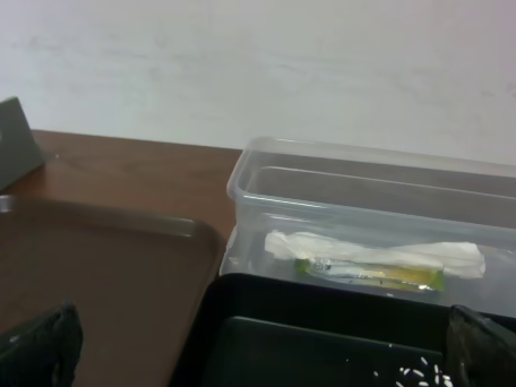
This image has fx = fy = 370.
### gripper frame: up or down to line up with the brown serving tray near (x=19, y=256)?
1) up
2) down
2)

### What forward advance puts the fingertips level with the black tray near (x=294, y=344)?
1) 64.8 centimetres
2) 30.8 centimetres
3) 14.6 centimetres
3)

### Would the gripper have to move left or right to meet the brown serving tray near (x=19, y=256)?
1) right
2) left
2)

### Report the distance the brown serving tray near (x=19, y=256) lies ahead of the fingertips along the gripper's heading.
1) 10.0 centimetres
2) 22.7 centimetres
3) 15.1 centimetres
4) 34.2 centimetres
2)

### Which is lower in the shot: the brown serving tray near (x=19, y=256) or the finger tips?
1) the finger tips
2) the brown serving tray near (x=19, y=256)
1)

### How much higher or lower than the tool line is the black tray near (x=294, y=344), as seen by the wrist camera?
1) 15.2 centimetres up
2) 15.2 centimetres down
2)

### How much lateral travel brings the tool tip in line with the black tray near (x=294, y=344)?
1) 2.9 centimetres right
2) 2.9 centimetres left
1)

